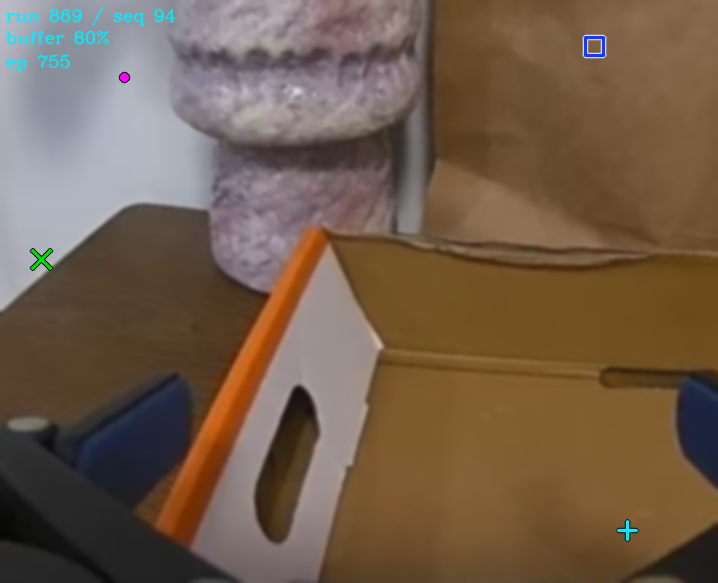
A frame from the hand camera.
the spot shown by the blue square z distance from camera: 13.6 inches
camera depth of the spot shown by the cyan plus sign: 10.6 inches
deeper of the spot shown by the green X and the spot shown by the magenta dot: The spot shown by the green X
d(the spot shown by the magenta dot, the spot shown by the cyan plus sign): 17.1 inches
